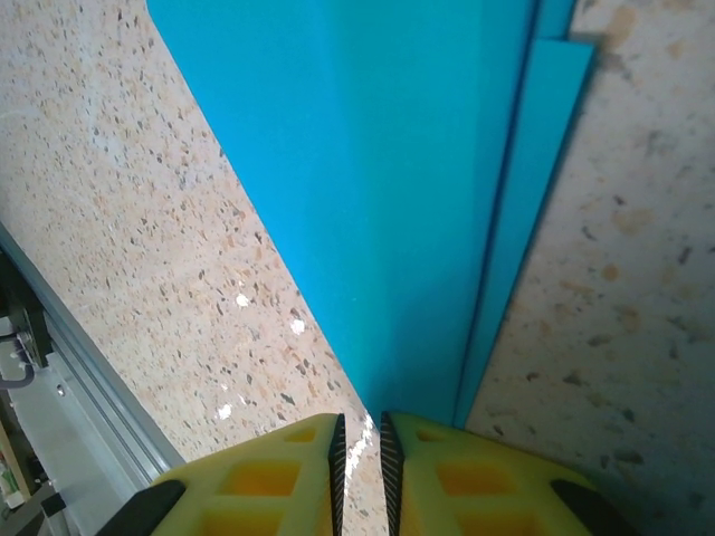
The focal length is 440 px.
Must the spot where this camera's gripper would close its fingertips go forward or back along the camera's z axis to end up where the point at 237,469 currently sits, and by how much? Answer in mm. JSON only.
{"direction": "back", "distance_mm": 24}

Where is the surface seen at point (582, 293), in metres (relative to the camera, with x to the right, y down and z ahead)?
(0.030, 0.003, 0.058)

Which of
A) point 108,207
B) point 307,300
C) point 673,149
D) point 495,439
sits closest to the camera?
point 673,149

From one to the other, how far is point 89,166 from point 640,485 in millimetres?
192

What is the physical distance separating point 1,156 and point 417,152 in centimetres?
30.1

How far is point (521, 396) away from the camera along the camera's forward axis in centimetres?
7.0

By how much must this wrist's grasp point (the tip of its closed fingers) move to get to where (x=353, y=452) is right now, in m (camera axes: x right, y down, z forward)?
(-0.003, 0.009, 0.013)

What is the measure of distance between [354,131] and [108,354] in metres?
0.219

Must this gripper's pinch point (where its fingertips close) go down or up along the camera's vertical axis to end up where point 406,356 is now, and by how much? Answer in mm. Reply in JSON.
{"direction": "up", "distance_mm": 19}

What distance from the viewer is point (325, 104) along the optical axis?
2.98 inches

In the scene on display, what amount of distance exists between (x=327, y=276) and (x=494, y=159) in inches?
1.68

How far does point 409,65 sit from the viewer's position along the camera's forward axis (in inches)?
2.47

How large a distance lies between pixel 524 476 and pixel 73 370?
344 mm

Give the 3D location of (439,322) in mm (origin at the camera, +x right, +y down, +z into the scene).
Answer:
(14, 8, 74)

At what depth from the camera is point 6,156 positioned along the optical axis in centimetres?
25.4

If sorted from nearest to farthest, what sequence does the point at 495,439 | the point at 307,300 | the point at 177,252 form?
1. the point at 495,439
2. the point at 307,300
3. the point at 177,252

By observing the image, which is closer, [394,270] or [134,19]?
[394,270]

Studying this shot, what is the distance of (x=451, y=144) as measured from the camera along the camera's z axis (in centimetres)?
6.3

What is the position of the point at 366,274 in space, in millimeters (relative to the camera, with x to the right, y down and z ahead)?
(1, 0, 82)

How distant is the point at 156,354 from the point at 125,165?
79mm

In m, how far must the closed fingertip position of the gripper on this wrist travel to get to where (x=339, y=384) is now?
0.014

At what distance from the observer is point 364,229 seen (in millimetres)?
79

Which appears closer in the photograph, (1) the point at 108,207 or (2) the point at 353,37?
(2) the point at 353,37

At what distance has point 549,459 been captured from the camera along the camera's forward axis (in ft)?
0.229

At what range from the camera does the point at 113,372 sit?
242 millimetres

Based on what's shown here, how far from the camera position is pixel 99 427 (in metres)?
0.310

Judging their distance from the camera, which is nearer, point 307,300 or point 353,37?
point 353,37
